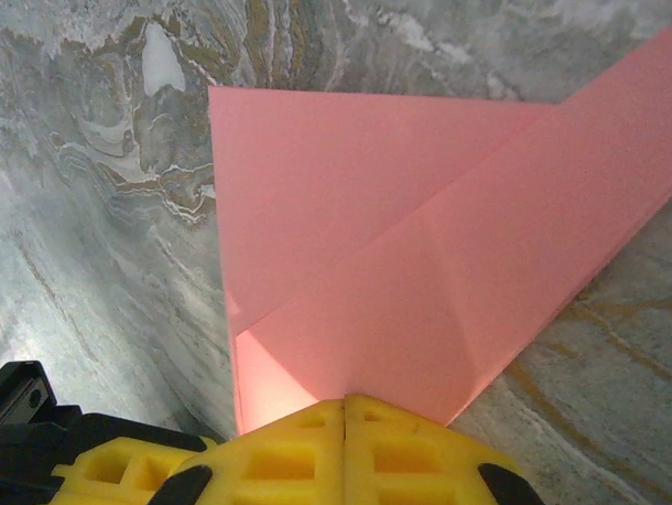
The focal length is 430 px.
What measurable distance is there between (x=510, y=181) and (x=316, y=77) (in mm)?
41

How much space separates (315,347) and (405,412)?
25 millimetres

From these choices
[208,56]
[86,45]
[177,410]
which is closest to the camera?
[208,56]

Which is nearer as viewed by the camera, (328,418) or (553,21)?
(553,21)

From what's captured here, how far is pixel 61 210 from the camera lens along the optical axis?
0.199 meters

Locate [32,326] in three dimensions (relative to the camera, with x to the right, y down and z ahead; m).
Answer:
(-0.216, 0.053, 0.305)

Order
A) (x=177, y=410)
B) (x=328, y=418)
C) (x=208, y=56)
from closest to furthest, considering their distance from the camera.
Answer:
(x=328, y=418)
(x=208, y=56)
(x=177, y=410)

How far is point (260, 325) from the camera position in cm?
10.8

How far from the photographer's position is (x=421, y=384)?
0.078 meters

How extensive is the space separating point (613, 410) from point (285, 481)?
47 mm

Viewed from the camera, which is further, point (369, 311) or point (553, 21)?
point (369, 311)

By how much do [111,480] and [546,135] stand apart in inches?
5.36

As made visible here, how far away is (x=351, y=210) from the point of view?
0.262 ft

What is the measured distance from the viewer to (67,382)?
0.273 m

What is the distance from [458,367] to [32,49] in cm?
20.3

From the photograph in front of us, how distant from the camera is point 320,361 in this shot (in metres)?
0.096

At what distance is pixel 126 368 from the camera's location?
190 millimetres

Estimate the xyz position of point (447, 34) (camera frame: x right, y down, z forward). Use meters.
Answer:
(0.016, -0.031, 0.062)

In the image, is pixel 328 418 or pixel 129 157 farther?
pixel 129 157

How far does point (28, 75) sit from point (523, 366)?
221 millimetres

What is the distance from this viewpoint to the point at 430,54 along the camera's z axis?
0.064 meters

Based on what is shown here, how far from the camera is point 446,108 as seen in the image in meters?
0.064

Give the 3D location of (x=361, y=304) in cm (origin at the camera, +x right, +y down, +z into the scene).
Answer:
(0.5, 1.0, 8.3)
